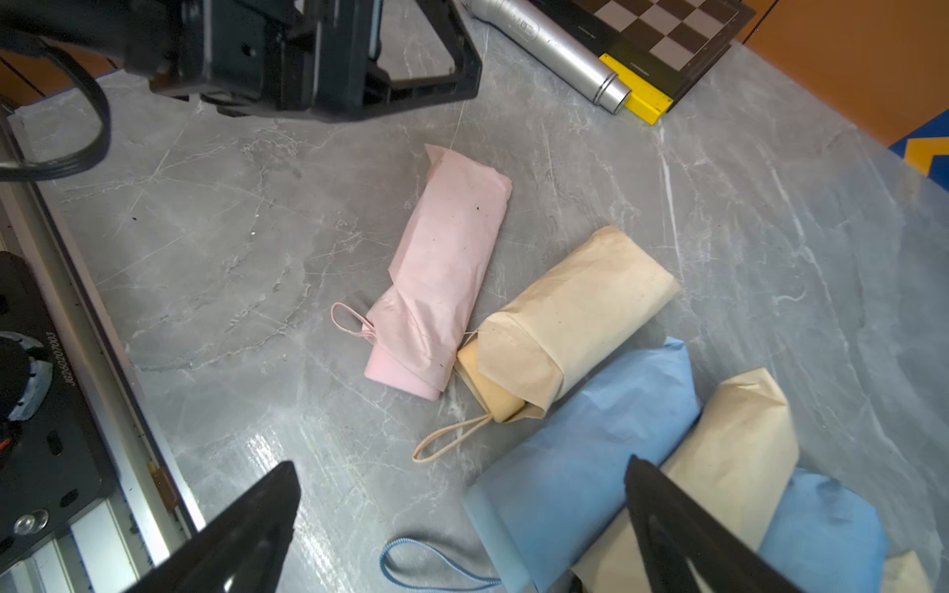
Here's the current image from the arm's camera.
L/R of the silver microphone at (x=535, y=38) w.r.t. gripper - Right.
fingertips to the silver microphone at (x=535, y=38) along approach axis - 368 mm.
